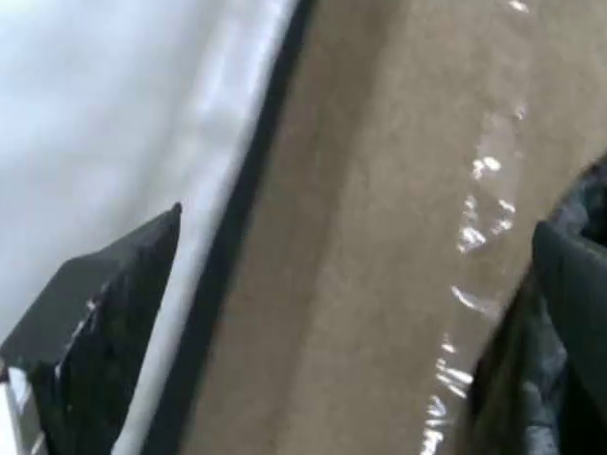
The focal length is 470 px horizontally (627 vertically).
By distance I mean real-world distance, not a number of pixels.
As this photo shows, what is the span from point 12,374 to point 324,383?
0.39 m

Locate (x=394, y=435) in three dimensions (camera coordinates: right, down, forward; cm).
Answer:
(8.6, 14.6, 43.8)

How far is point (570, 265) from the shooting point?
0.12m

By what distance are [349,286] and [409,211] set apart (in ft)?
0.29

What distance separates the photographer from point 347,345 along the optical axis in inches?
18.07

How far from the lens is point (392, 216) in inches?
19.47

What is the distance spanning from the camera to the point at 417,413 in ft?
1.45

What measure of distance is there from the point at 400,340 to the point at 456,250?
94mm

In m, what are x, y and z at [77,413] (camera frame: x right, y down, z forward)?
(-0.042, 0.026, 0.088)

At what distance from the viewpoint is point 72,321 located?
0.09 m

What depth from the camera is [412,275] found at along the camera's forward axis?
18.76 inches

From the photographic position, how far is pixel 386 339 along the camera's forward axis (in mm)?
459

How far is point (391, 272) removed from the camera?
47.7 cm

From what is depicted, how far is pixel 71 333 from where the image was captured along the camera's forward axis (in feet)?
0.28

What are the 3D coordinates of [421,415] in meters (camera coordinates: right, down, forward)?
(0.112, 0.134, 0.442)
